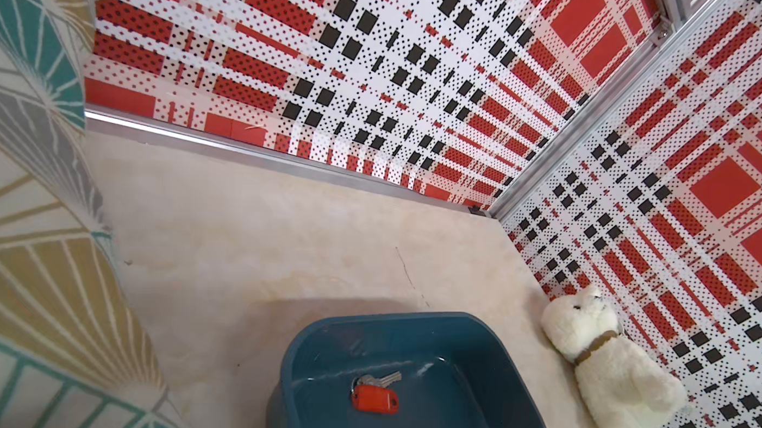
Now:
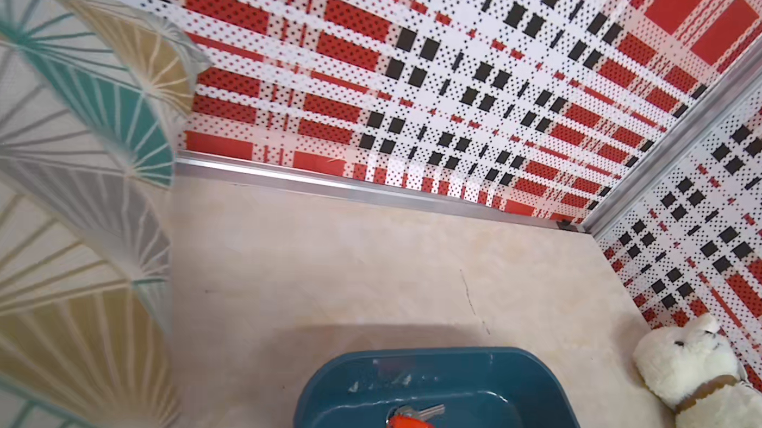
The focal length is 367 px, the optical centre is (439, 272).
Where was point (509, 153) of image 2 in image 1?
[431, 138]
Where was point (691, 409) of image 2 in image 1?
[587, 360]
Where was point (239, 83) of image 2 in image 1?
[144, 22]
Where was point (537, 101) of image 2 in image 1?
[459, 90]
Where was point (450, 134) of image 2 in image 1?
[378, 113]
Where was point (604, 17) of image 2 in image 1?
[520, 21]
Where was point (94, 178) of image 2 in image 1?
[15, 103]
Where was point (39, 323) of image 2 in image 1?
[9, 269]
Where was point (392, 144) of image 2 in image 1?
[318, 116]
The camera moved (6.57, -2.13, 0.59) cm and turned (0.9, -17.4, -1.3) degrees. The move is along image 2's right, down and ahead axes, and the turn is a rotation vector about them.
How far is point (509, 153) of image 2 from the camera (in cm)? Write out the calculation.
In image 1: (431, 138)
Lens distortion: small, but non-square pixels can throw off triangulation
Depth ≈ 60.1 cm
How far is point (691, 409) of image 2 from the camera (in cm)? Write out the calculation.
In image 1: (587, 360)
Lens distortion: small, but non-square pixels can throw off triangulation
Depth ≈ 47.7 cm
